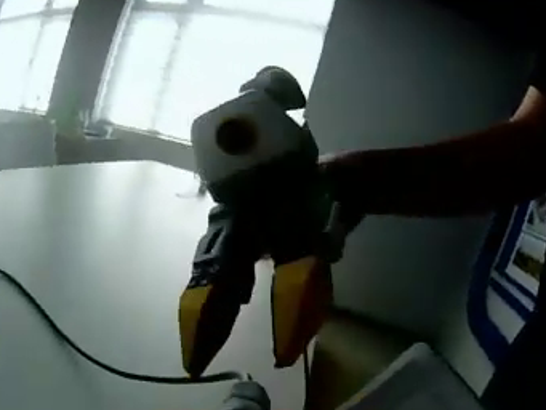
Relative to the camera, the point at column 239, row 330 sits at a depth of 0.5 metres.
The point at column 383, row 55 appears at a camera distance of 2.2 metres.
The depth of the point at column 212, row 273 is 0.2 metres.
